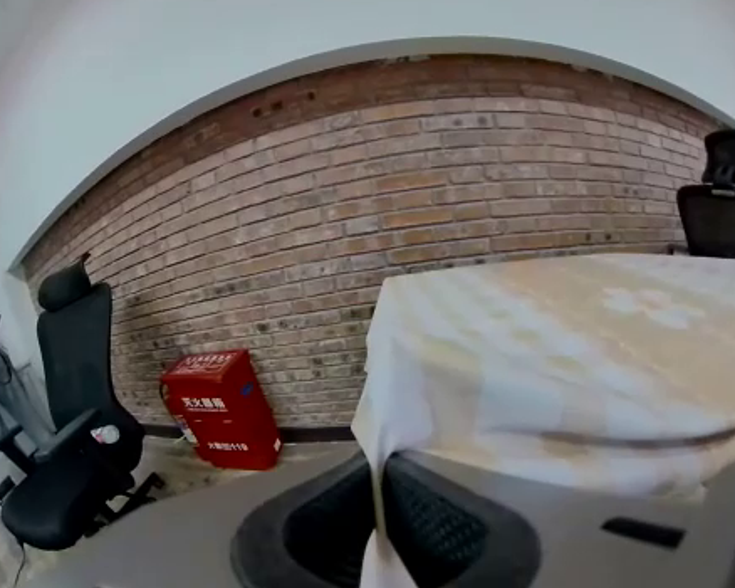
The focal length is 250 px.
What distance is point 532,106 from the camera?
0.697 meters

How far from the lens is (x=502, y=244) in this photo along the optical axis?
831 mm

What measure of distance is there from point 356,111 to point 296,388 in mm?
1096

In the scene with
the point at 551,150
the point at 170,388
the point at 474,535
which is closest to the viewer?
the point at 474,535

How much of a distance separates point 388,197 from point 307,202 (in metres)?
0.273

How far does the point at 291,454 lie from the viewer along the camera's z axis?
3.478 feet

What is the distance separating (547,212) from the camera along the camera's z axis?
78.6cm

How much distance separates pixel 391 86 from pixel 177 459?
197.1cm

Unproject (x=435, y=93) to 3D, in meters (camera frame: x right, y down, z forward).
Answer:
(0.216, -0.672, 0.724)

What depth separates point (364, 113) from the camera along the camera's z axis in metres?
0.761

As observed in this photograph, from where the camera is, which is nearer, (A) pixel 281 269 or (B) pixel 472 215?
(B) pixel 472 215

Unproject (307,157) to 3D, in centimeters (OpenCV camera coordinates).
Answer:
(-20.1, -46.6, 81.1)

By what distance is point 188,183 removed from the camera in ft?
2.813

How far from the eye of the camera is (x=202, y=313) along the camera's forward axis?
99.2 cm

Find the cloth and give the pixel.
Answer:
[596,367]

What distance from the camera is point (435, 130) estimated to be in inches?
29.82

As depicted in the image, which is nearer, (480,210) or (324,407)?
(480,210)

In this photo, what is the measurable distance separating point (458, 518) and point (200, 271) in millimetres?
1149
